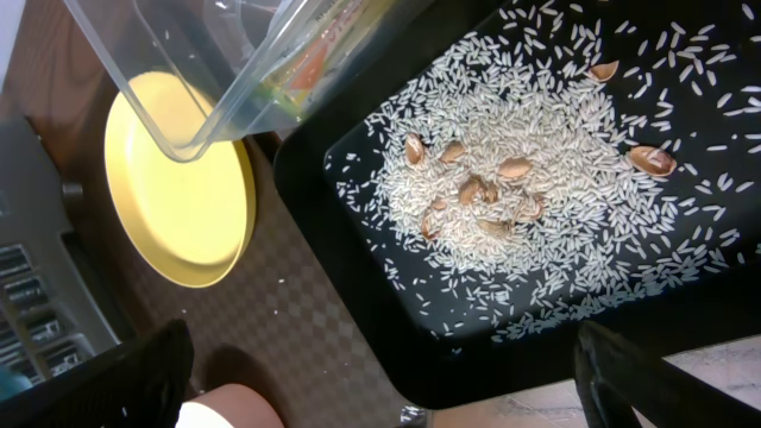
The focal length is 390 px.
Query: If this photo were printed mirror-reversed across a two-page spread, which page would the round glossy yellow plate located at (186, 202) be on, right or left?
Result: Right
Query: If the camera pans steadily, which direction, left or right, makes the round glossy yellow plate located at (186, 202) drop out of view soonest?
Result: Right
